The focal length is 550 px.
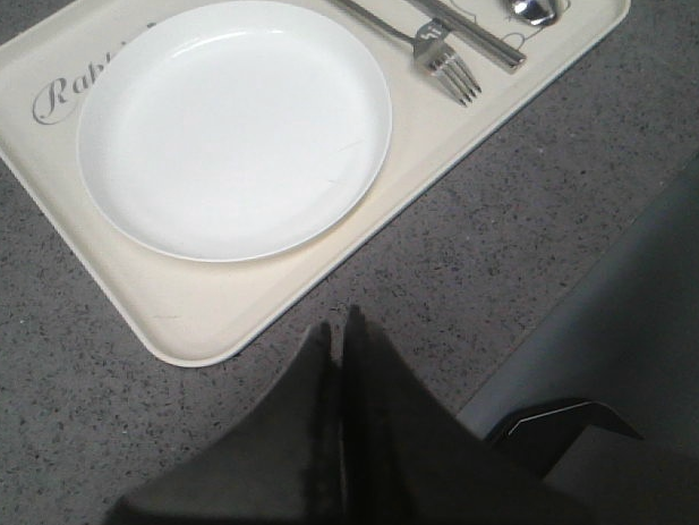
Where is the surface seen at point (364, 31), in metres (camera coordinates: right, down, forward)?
(0.010, -0.156, 0.370)

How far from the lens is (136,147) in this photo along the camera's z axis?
337 mm

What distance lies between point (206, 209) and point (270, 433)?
0.263 metres

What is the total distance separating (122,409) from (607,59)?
0.352 m

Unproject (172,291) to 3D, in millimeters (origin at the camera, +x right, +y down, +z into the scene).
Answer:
(-96, 16, 303)

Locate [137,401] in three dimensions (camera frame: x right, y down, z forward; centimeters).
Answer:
(-10.6, 7.0, 28.3)

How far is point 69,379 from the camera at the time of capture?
28.9 cm

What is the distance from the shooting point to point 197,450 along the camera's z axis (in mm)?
245

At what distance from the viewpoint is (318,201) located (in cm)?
31.8

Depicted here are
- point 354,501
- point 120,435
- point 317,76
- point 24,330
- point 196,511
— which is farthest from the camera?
point 317,76

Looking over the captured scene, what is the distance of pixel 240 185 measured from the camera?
0.325 metres

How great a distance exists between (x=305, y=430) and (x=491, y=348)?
0.747ft

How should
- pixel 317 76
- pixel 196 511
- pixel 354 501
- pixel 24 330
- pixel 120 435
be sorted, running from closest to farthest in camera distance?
1. pixel 196 511
2. pixel 354 501
3. pixel 120 435
4. pixel 24 330
5. pixel 317 76

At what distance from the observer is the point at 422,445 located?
69 millimetres

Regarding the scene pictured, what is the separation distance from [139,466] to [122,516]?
0.245m

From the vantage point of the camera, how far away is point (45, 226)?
12.76 inches

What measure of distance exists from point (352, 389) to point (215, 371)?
204 mm

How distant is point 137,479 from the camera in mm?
271

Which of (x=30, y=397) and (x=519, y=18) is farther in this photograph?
(x=519, y=18)

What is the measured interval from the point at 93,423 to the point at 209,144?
0.166 metres

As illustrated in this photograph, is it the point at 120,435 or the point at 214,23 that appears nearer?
the point at 120,435

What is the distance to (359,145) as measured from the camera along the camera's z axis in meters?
0.330
